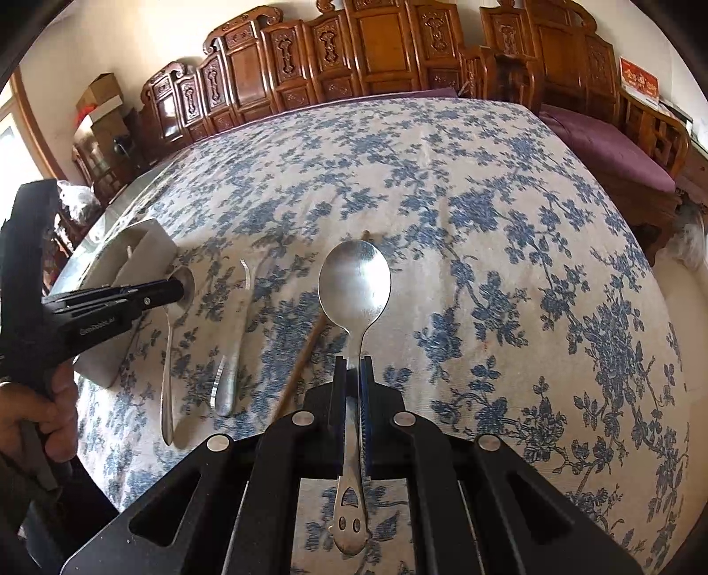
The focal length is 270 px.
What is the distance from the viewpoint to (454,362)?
0.498ft

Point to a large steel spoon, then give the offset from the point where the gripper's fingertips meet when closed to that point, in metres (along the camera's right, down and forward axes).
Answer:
(354,282), offset (0.000, -0.045, 0.022)

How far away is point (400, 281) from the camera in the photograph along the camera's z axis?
7.73 inches

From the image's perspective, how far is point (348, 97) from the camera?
101.1 cm

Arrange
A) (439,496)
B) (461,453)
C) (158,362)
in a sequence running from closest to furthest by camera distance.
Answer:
(439,496) → (461,453) → (158,362)

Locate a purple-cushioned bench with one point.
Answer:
(615, 151)

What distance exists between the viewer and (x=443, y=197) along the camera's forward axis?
245 mm

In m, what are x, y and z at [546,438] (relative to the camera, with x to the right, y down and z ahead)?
(0.109, 0.079, 0.110)

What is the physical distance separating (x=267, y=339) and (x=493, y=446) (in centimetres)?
16.5

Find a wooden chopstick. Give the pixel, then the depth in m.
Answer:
(305, 358), 0.175 m

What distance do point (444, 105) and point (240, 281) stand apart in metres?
0.522

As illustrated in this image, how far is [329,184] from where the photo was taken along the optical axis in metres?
0.299

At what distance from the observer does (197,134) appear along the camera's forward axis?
4.172ft

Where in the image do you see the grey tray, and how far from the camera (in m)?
(146,247), 0.242 m

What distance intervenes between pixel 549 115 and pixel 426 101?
0.511 metres

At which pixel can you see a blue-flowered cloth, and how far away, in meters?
(486,212), 0.222 meters

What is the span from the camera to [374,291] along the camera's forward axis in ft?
0.474

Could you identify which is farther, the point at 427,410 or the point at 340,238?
the point at 340,238

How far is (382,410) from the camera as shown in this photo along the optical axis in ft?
0.270

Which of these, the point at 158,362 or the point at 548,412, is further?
the point at 158,362

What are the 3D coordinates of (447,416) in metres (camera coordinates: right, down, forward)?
(0.052, 0.065, 0.134)

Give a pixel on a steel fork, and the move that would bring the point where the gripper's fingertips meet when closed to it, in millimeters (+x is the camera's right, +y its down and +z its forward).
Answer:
(234, 345), offset (-91, -1, 64)

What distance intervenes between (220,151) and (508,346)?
69.1 cm
